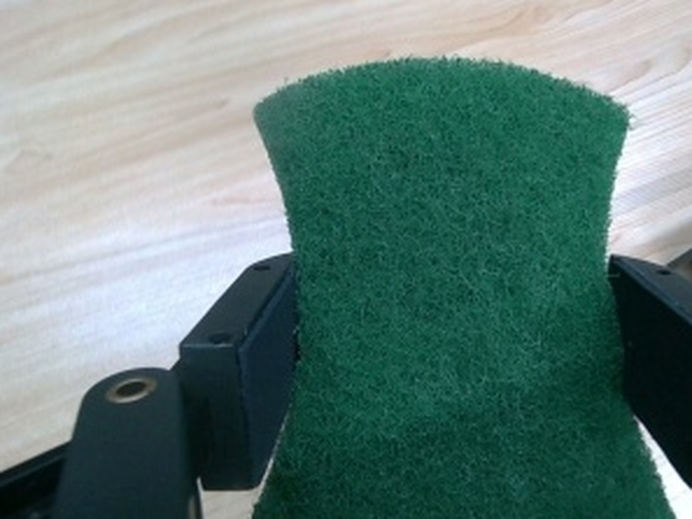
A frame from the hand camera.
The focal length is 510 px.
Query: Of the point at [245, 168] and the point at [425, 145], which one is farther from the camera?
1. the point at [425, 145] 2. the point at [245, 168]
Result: 2
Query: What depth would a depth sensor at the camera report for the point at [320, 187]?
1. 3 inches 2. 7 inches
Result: 1
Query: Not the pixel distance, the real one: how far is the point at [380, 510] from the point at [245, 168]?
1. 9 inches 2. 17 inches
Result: 1
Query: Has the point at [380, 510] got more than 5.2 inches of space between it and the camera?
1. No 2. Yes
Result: 1
